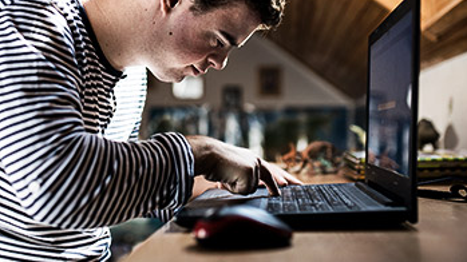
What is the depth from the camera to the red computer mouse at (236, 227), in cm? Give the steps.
Edges: (193, 231), (291, 229)
Actual size across the view ~ 9.7 cm
Apparent size = sqrt((291 - 193)**2 + (231 - 229)**2) = 98 px
Focal length ~ 530 px
Depth = focal length * actual size / apparent size = 530 * 9.7 / 98 = 52.5 cm
